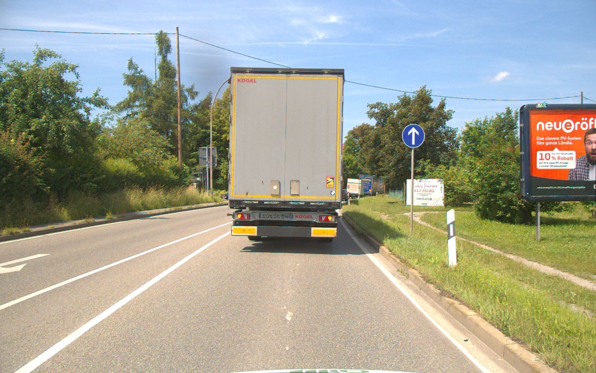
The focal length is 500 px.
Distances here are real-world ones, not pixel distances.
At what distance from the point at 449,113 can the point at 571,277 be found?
1179 inches

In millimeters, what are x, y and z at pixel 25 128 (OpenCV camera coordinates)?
(-9948, -1882, 17999)

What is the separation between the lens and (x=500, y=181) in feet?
72.0

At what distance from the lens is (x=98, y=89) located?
19.5 meters

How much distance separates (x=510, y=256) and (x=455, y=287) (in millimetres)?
6933

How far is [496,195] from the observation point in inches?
866

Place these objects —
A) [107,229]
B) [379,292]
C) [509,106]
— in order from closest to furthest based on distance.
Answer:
[379,292]
[107,229]
[509,106]

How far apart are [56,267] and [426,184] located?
28399 mm

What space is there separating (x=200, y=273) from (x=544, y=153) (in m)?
11.7

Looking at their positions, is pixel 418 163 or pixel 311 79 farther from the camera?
pixel 418 163

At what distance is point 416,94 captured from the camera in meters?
38.3

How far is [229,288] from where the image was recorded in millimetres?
7407

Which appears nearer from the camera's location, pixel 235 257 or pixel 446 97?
pixel 235 257

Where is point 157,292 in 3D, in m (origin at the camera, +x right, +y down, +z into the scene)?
(-2.03, 1.45, 7.04)

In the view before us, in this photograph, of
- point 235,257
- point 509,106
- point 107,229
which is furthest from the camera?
point 509,106

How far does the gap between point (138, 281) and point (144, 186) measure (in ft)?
71.3

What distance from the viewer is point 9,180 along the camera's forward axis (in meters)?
15.5

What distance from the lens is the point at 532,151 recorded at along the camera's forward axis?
15466 mm

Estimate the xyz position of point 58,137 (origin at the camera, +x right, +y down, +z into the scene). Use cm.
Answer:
(-912, -162, 1871)

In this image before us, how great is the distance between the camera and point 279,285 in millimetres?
7715

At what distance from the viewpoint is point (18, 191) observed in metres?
16.4

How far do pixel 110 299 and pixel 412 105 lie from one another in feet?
116
